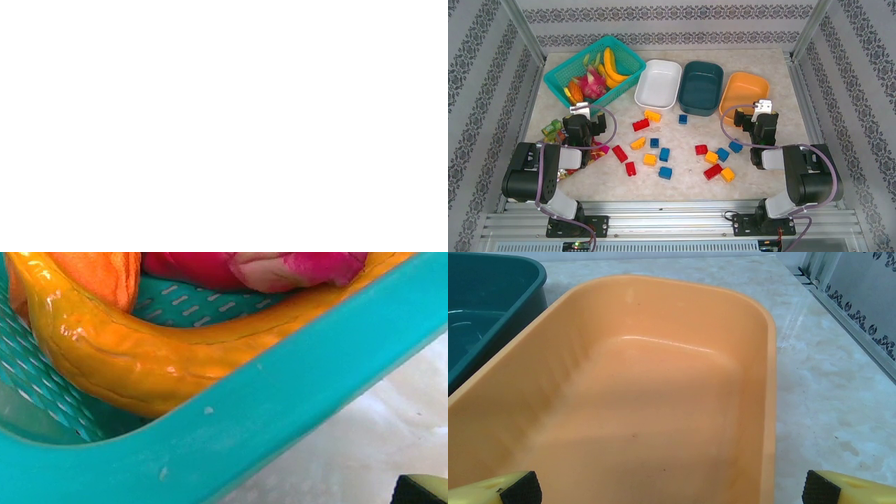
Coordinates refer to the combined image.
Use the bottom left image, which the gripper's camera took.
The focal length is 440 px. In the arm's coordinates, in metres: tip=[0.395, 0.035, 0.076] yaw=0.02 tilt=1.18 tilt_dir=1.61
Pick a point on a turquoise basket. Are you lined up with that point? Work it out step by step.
Turquoise basket: at (270, 431)
Where the gripper would land, going straight down: (178, 493)
Error right in the image ≈ 0.015 m
Error up in the image ≈ -0.007 m (measured parallel to the ground, though from here the point appears above the landing spot)
Image right, in the arm's axes = (cos(yaw), sin(yaw)) = (cos(0.02), sin(0.02)) = (1.000, 0.020)
Image up, in the arm's axes = (-sin(yaw), cos(yaw)) = (-0.020, 1.000)
Move = error right · image right + error up · image up = 0.015 · (1.000, 0.020) + (-0.007) · (-0.020, 1.000) = (0.015, -0.007) m
Target = tip + move = (0.395, 0.035) + (0.015, -0.007) = (0.410, 0.028) m
Distance to move = √(0.015² + (-0.007)²) = 0.017 m
Lined up (within 0.02 m)? 0.017 < 0.02, so yes
